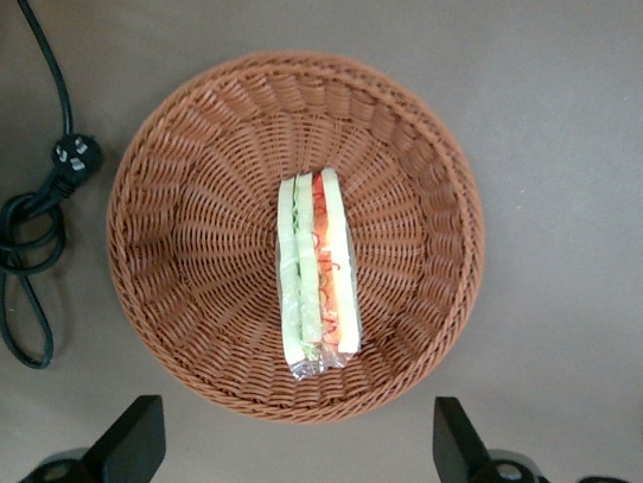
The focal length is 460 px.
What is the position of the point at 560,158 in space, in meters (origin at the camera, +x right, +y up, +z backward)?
(0.203, 0.070, -0.385)

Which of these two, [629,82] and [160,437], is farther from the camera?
[629,82]

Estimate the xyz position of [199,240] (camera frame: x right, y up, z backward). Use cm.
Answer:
(-10.6, 0.1, -40.6)

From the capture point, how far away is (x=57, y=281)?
0.431 metres

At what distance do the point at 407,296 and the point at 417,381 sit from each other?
0.074 m

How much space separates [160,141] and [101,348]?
21.6cm

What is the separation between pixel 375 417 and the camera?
1.441ft

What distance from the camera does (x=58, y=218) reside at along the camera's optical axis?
1.353ft

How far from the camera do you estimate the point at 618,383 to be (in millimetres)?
419

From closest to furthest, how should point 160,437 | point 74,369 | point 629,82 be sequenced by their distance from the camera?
point 160,437 < point 629,82 < point 74,369

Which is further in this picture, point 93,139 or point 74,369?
point 74,369

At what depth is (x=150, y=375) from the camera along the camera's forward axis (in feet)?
1.454

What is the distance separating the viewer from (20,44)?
1.289 ft

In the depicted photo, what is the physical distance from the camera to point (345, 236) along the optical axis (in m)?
0.333

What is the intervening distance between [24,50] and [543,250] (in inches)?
18.65

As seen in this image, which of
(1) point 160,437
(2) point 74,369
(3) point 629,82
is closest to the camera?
(1) point 160,437

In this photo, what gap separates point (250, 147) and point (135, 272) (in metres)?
0.139

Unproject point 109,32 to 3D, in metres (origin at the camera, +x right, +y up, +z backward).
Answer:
(-0.174, 0.171, -0.388)

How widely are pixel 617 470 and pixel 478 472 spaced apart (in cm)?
45.3

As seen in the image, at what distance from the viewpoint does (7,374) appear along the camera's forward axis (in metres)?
0.452

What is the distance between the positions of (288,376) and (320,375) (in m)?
0.029

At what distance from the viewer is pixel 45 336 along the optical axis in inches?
17.04

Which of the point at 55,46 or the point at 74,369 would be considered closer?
the point at 55,46
